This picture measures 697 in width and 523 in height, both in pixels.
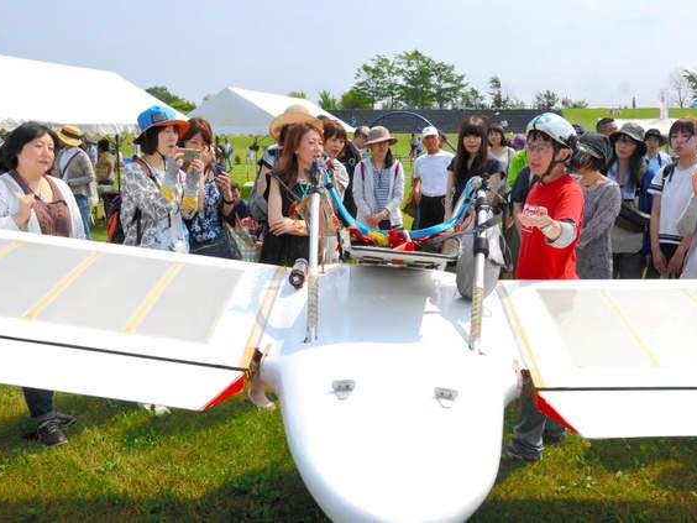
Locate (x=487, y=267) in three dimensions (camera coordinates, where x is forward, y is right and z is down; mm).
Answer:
(3275, 714, 32)

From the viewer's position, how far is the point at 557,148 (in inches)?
151

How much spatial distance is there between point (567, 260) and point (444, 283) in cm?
91

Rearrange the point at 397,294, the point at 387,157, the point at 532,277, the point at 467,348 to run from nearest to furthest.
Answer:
the point at 467,348
the point at 397,294
the point at 532,277
the point at 387,157

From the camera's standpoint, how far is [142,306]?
3295 millimetres

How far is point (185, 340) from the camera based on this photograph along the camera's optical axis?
3.02 m

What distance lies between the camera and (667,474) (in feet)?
14.6

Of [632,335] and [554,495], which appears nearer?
[632,335]

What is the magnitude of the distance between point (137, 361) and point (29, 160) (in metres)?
2.26

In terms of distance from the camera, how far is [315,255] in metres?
3.12

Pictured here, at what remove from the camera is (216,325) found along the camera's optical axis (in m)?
3.19

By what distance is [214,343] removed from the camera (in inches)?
119

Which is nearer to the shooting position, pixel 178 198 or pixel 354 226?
pixel 354 226

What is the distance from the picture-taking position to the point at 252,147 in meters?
40.2

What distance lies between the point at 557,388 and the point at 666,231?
3.65 m

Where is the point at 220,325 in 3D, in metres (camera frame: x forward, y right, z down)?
(3.20, -0.63, 0.32)

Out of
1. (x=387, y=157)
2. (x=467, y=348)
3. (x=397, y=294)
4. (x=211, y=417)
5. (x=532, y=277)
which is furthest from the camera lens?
(x=387, y=157)

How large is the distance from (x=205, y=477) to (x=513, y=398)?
7.92 ft

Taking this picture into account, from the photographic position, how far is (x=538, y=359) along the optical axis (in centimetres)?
294

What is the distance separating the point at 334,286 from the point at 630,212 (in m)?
3.69

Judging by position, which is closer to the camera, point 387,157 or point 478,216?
point 478,216

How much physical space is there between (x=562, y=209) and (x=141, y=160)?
3083 mm

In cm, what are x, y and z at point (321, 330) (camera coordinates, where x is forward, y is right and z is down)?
(305, -13, 33)
